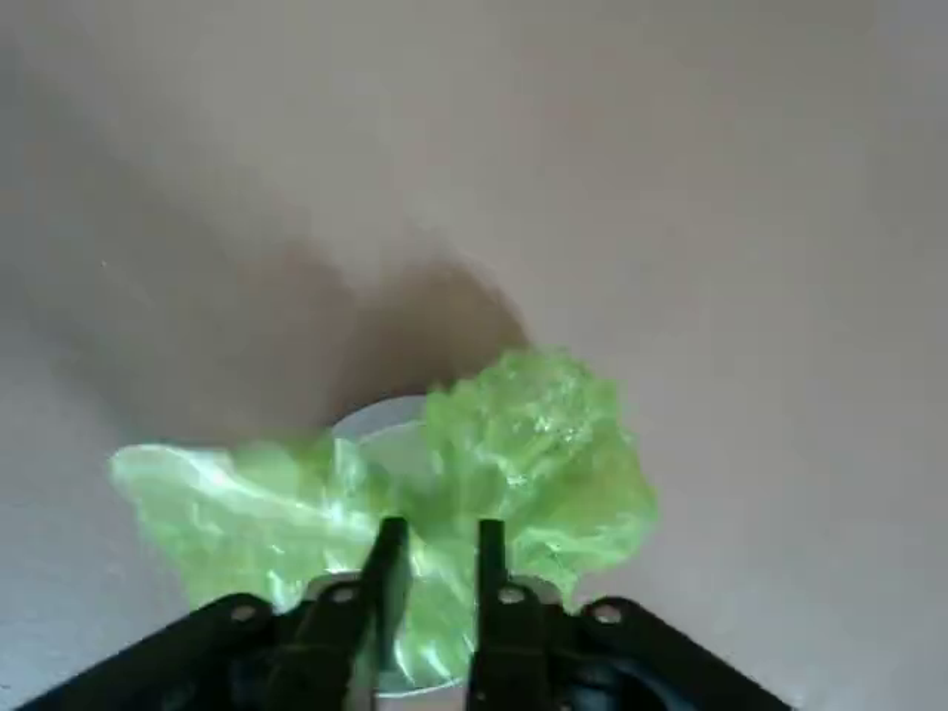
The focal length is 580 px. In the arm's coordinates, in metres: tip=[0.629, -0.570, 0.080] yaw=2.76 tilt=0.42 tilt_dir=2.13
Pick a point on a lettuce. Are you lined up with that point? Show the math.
Lettuce: pixel (557, 459)
Where the gripper would land: (443, 543)
Error right in the image ≈ 0.038 m
Error up in the image ≈ 0.016 m
Image right, in the arm's axes = (cos(yaw), sin(yaw)) = (cos(2.76), sin(2.76)) = (-0.928, 0.372)
Image up, in the arm's axes = (-sin(yaw), cos(yaw)) = (-0.372, -0.928)
Move = error right × image right + error up × image up = 0.038 × (-0.928, 0.372) + 0.016 × (-0.372, -0.928) = (-0.041, -0.001) m
New position = tip + move = (0.629, -0.570) + (-0.041, -0.001) = (0.588, -0.571) m
Length of the move = √((-0.041)² + (-0.001)²) = 0.041 m
Lined up (within 0.02 m)? 0.041 ≥ 0.02, so no
